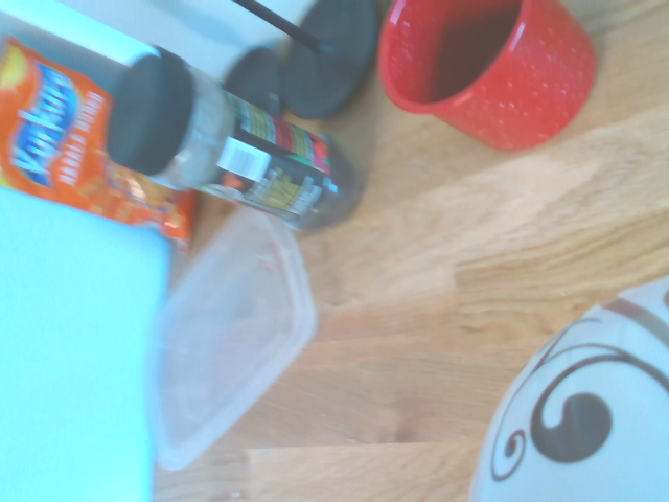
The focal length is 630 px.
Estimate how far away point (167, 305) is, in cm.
61.1
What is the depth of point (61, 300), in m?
0.582
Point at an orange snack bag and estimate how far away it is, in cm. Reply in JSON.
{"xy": [83, 157], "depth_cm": 59.0}
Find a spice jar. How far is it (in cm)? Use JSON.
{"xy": [230, 146], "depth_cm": 37.8}
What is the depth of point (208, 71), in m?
0.628
